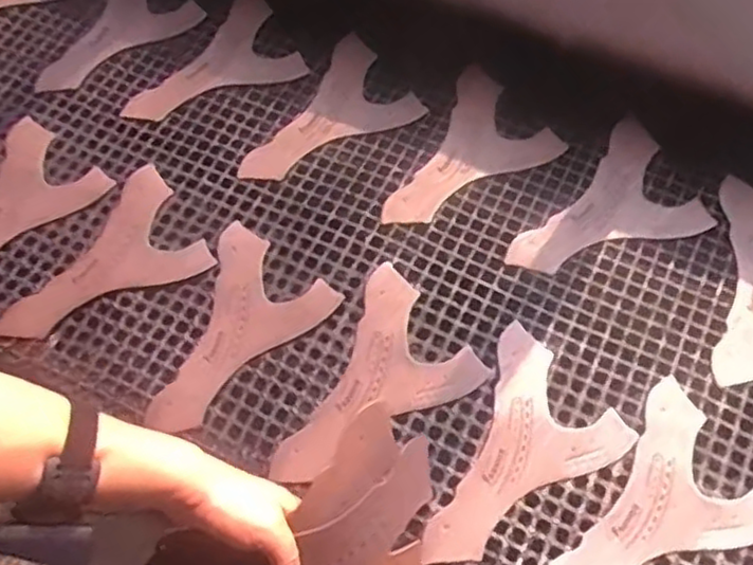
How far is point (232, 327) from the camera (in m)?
0.74
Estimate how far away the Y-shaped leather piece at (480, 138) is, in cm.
83.0
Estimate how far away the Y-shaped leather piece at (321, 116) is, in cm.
86.7
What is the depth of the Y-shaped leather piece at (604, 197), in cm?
79.9
